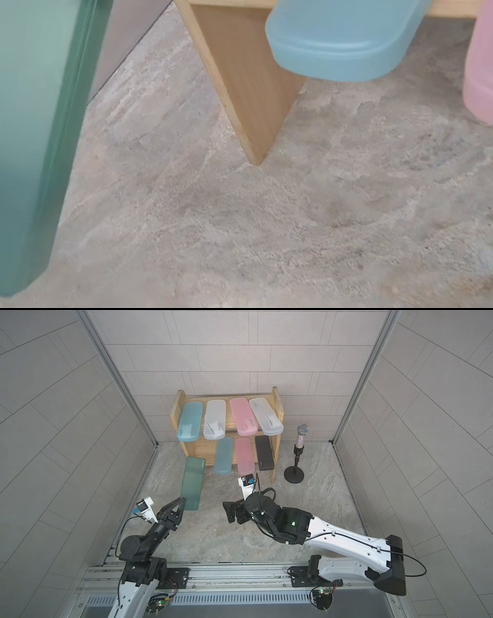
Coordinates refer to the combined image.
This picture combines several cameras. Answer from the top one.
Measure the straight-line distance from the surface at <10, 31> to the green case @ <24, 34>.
6 mm
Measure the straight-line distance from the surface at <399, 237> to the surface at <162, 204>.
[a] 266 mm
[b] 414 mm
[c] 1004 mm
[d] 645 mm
[a]
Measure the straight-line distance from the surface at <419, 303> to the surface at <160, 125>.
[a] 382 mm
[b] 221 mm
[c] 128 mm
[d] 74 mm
[a]
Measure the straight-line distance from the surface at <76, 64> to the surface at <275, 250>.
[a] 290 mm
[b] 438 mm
[a]
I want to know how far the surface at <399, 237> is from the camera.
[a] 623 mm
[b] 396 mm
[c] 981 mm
[b]
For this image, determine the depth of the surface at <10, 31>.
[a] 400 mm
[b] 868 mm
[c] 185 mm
[c]
